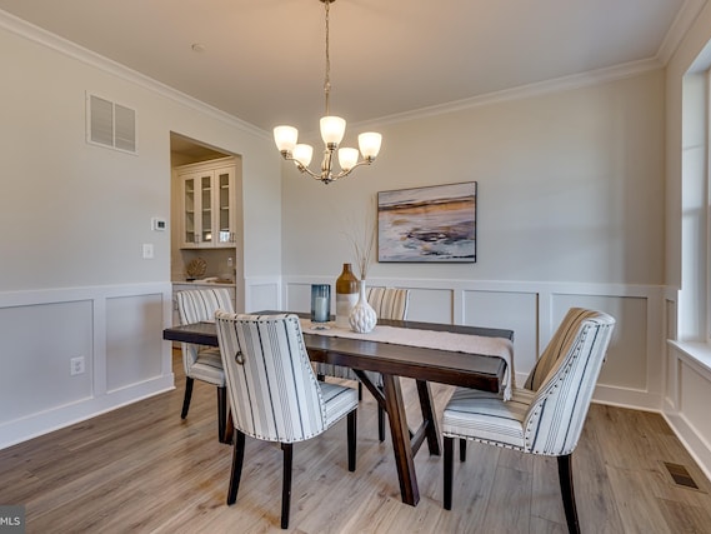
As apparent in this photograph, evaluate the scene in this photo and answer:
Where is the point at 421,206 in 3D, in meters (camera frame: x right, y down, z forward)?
(0.62, -0.57, 3.65)

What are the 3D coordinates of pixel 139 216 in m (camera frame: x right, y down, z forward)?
(-1.72, -0.40, 2.96)

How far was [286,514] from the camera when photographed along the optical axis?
159 centimetres

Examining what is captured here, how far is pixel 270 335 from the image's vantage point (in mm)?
1478

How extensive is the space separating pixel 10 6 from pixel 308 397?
272 centimetres

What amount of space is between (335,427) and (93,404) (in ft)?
5.70

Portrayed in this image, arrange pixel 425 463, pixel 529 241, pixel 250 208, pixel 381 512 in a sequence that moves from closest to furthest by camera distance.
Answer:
pixel 381 512, pixel 425 463, pixel 529 241, pixel 250 208

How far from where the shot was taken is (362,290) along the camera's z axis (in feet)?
7.01

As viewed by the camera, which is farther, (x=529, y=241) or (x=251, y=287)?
(x=251, y=287)

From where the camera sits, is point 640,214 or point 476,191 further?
point 476,191

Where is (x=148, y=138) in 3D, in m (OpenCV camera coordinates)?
(-1.67, -1.03, 3.00)

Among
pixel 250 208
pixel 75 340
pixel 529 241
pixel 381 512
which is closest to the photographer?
pixel 381 512

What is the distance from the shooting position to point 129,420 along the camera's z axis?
2.60 m

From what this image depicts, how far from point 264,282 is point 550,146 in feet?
9.86

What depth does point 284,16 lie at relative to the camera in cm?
222

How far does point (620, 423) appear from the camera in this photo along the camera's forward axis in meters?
2.70

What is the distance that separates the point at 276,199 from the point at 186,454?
2.88m

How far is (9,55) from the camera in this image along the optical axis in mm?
2199

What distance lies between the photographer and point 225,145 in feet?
12.1

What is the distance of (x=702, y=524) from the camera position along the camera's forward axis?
169 centimetres

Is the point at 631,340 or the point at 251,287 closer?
the point at 631,340

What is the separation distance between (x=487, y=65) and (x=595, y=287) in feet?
6.08

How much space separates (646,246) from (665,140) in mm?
758
